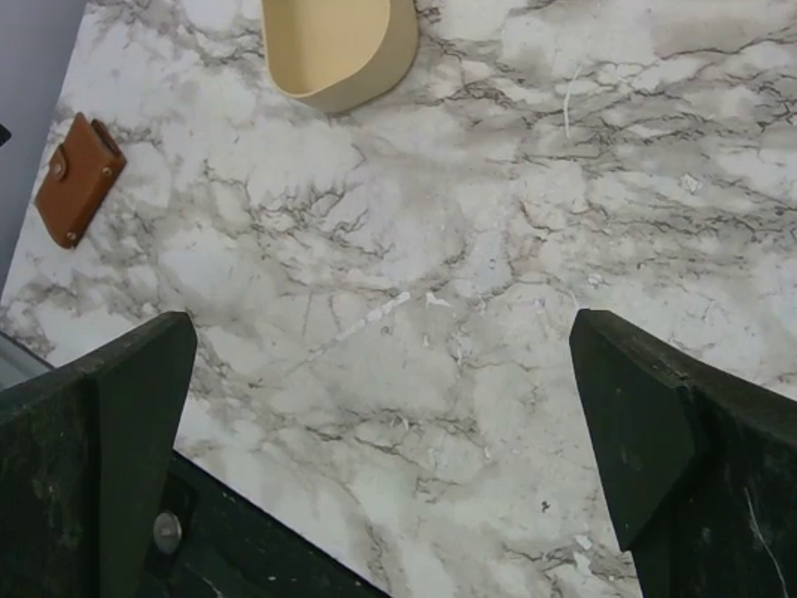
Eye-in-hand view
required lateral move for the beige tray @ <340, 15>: left
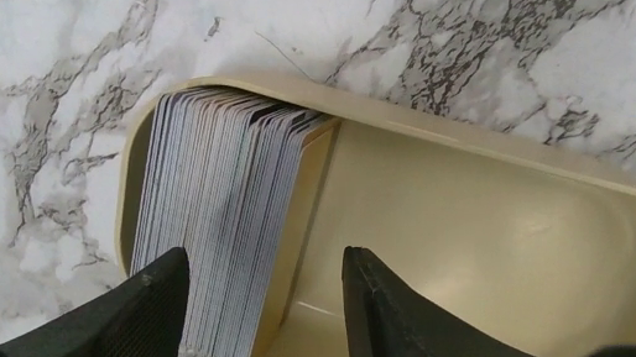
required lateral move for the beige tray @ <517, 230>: right
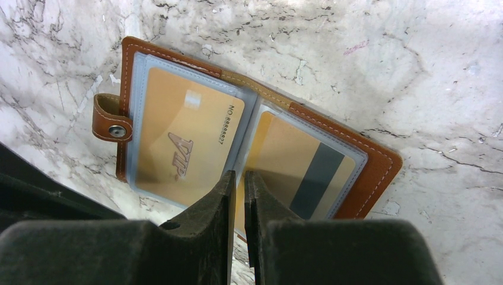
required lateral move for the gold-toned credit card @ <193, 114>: left
